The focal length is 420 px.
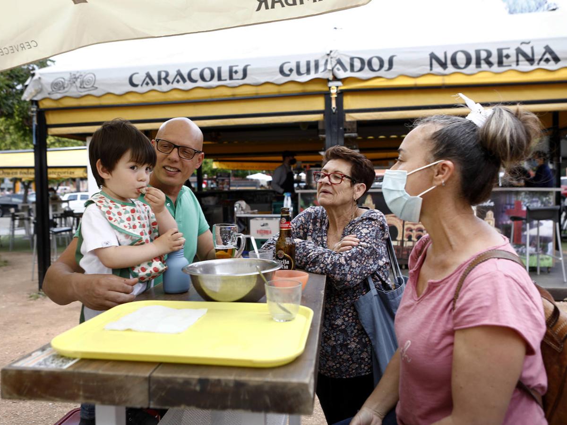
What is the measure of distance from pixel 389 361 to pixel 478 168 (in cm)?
104

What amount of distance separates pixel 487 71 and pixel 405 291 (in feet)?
13.7

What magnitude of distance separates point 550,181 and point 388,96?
12.1 ft

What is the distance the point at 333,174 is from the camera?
2483mm

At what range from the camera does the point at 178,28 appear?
1.93 metres

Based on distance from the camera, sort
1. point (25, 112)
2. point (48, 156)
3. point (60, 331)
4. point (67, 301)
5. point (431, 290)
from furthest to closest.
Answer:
point (48, 156)
point (25, 112)
point (60, 331)
point (67, 301)
point (431, 290)

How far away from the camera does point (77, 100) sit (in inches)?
233

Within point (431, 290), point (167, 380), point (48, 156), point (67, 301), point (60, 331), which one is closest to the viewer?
point (167, 380)

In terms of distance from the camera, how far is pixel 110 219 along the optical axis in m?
1.76

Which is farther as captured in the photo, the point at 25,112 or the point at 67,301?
the point at 25,112

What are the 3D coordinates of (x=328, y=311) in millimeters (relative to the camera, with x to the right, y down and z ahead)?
(249, 551, 2315)

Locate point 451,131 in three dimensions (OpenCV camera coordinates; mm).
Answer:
(618, -299, 1535)

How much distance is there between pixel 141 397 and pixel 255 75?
16.2ft

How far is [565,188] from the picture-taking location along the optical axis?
17.4 meters

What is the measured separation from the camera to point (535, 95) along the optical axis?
5.16 meters

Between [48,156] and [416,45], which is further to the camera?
[48,156]

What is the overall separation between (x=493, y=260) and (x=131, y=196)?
4.93 feet

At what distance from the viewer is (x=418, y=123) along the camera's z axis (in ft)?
5.70

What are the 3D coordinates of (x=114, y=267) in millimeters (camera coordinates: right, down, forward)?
(-692, 224, 1702)

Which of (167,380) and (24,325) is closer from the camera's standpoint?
(167,380)

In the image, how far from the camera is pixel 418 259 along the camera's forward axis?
1775mm

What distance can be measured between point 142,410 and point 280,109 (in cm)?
438

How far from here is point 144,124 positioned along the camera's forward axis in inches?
231
